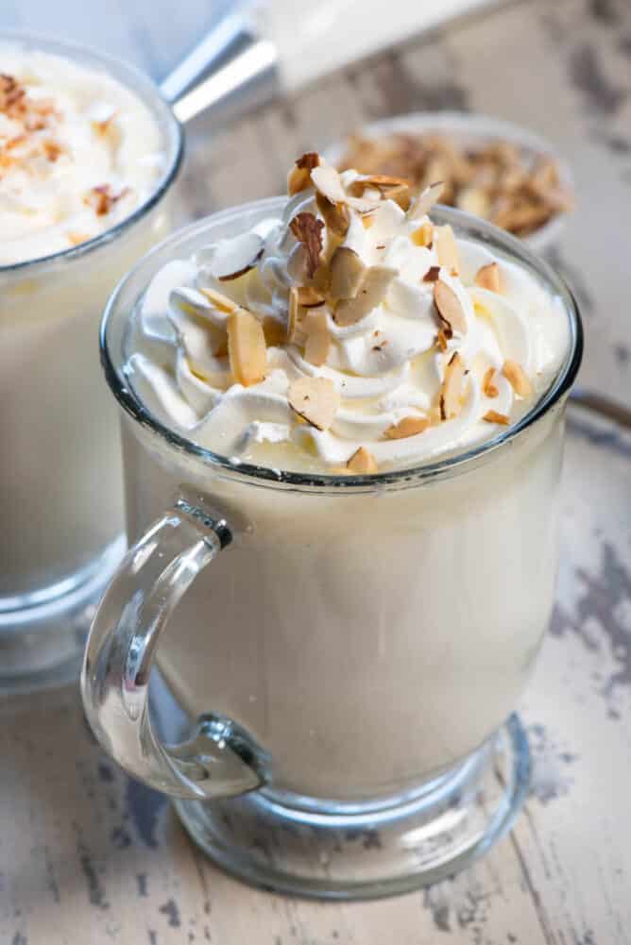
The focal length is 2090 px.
> the creamy drink at column 333, row 529 how wide
(in metres)
about 0.078 m
> Not the length, the width: how wide is the toasted almond slice at column 246, row 347, in metres?
about 0.006 m
> Sanity check: how long is the whipped cream swirl at column 361, row 352 really, in metres?
about 0.079 m
> Tell me the actual length of the creamy drink at column 333, row 529. (in metres)
about 0.132 m
